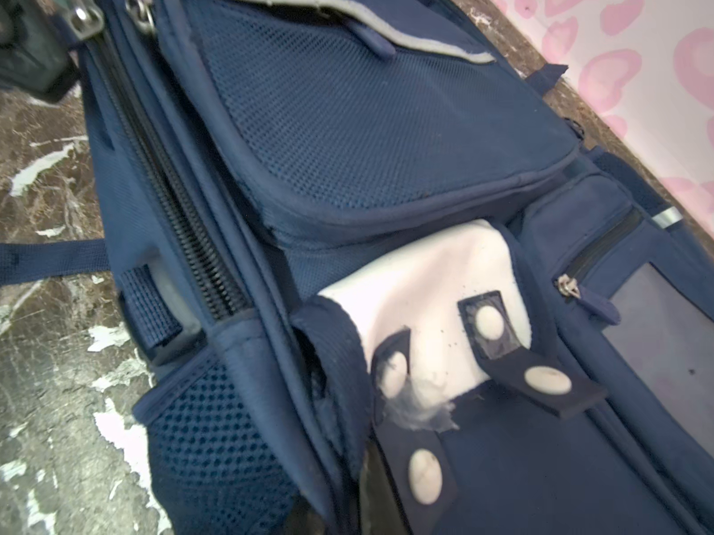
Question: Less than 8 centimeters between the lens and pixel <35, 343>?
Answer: No

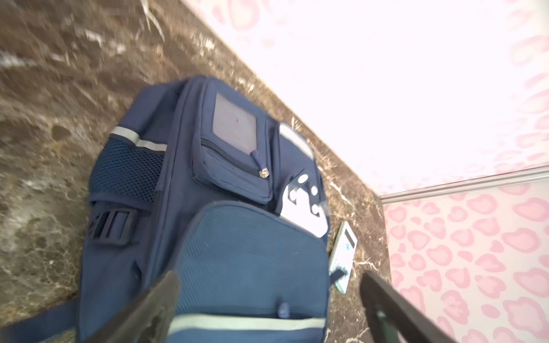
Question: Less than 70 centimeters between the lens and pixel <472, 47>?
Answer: Yes

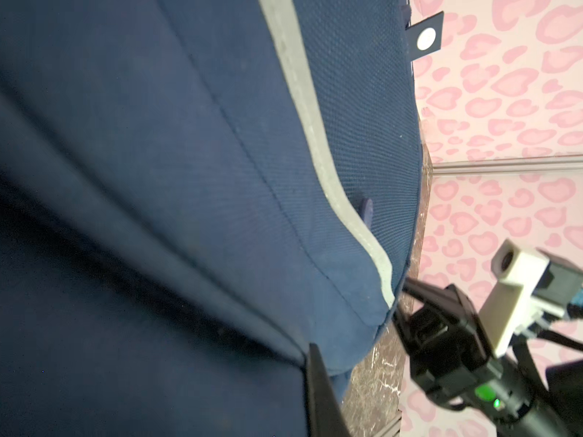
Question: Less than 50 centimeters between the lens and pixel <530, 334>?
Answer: Yes

